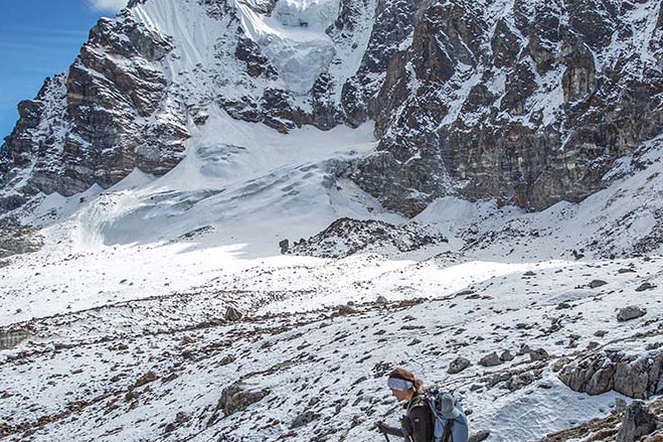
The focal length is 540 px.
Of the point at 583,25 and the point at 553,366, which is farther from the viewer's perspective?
the point at 583,25

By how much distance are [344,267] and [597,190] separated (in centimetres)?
3345

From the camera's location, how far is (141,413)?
765 inches

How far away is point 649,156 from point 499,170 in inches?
838

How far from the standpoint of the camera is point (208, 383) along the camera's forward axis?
67.0 feet

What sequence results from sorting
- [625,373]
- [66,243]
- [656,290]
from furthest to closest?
[66,243] → [656,290] → [625,373]

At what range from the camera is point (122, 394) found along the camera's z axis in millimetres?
23390

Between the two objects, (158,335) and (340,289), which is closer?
(158,335)

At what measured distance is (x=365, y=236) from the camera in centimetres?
6978

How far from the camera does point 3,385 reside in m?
26.4

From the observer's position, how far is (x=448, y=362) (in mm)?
13749

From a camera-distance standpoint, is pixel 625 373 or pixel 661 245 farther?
pixel 661 245

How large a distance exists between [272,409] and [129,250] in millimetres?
63394

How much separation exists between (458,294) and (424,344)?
8.00 meters

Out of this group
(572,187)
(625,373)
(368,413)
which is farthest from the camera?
(572,187)

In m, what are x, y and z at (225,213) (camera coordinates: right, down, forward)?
(-14.56, -0.61, 82.71)

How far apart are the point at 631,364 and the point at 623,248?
42.4m

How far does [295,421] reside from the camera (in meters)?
13.4

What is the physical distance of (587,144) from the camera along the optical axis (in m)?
67.1

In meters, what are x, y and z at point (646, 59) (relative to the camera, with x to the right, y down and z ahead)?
(41.29, -21.09, 67.90)

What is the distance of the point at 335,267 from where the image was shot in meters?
55.1

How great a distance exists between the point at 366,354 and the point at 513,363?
5.28m

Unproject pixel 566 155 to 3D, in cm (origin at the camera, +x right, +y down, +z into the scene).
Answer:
(3092, -854, 6836)
